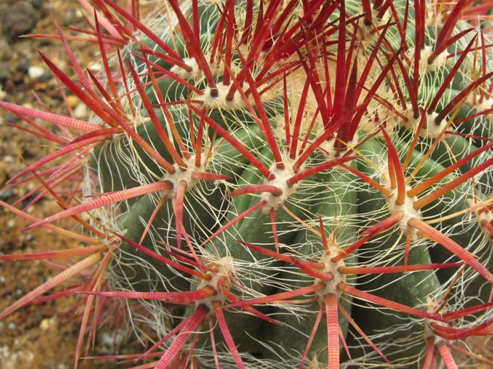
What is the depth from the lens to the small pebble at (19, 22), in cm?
58.6
